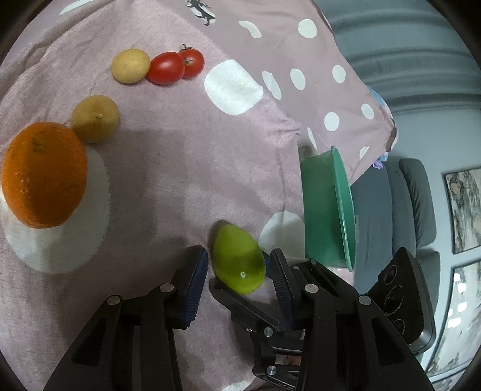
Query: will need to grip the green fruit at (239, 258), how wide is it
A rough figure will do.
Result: Around 48 mm across.
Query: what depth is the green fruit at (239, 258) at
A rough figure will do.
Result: Roughly 119 mm from the viewpoint.
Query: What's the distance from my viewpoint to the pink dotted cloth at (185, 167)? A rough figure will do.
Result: Somewhere near 128 mm.
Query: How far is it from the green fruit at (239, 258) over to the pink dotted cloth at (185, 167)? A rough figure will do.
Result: It's about 73 mm.
